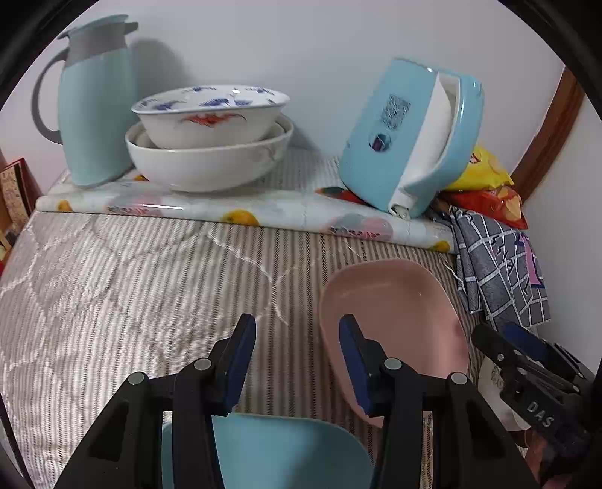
Query: I need the actual distance from the fruit-print mat at (240,210) to the blue plate at (270,451), not the on-screen one. No need to be exact.
Result: ~0.20 m
Query: What is the true 3D distance from the spot at pixel (279,396) to the spot at pixel (474,304)? No need to be exact.
Result: ~0.25 m
Query: Could you tell me how far apart the spot at pixel (393,99) and the spot at pixel (308,306) really are? No need to be exact.
Result: ~0.24 m
Query: Estimate how far from the lens the fruit-print mat at (240,210) is. No need to be exact.
Result: ~0.21 m
Query: Tell me: the spot at pixel (308,306) or the blue plate at (270,451), which is nearer the camera?
Result: the blue plate at (270,451)
